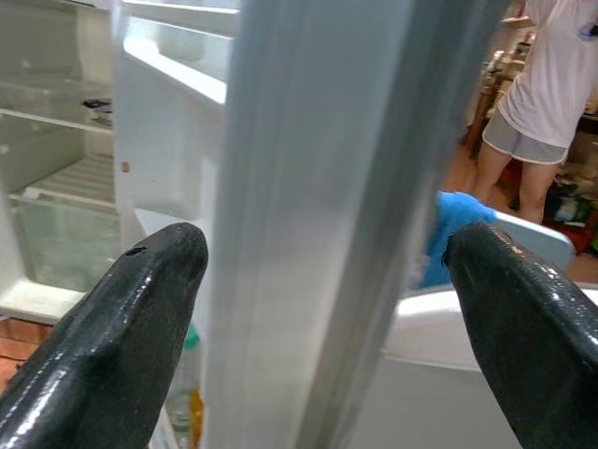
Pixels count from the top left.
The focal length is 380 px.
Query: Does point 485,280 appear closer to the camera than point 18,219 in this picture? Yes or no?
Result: Yes
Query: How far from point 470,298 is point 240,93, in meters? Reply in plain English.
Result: 0.124 m
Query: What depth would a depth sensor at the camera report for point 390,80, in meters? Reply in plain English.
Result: About 0.178 m from the camera.
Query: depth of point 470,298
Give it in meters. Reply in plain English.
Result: Roughly 0.090 m from the viewpoint.
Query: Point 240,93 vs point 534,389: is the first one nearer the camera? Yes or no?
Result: No
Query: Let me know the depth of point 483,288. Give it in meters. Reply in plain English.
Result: That's 0.085 m.
